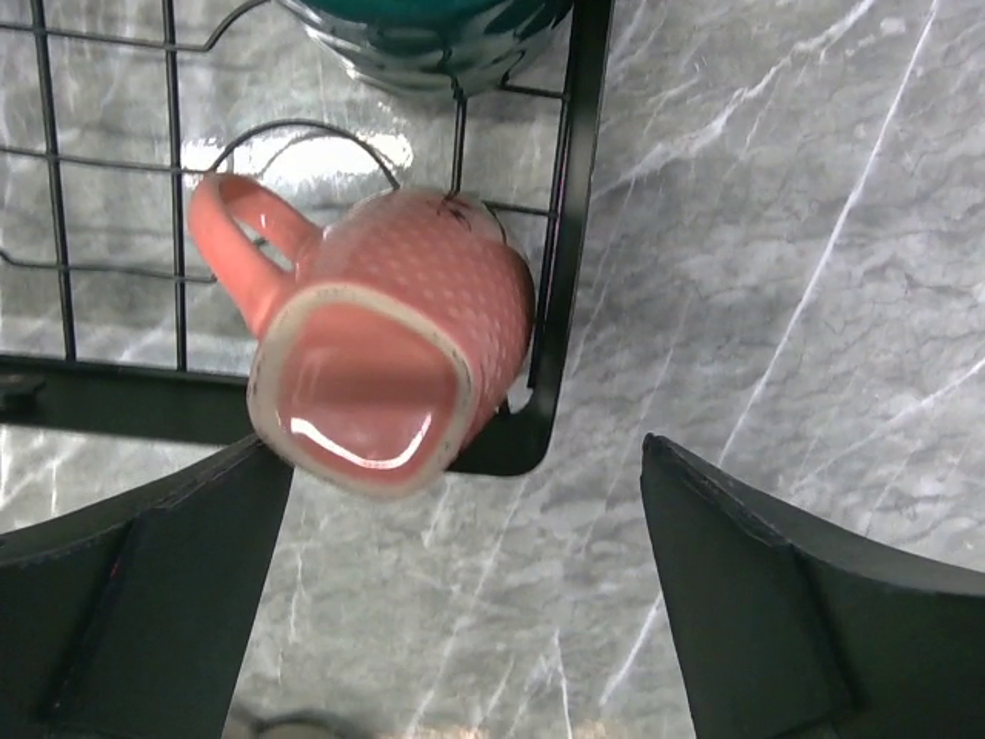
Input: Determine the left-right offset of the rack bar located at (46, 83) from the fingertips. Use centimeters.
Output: Probably 14.6cm left.
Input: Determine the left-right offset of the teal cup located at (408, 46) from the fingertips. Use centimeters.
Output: Probably 1.2cm left.
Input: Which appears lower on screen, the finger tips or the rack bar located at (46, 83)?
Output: In the frame, the finger tips appear lower than the rack bar located at (46, 83).
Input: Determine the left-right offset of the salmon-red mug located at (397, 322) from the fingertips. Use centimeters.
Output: Probably 1.2cm left.
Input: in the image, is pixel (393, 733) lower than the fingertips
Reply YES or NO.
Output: YES.
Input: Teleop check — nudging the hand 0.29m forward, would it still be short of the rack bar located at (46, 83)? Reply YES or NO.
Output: NO
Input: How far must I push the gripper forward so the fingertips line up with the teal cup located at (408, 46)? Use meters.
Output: The teal cup located at (408, 46) is 0.048m ahead.
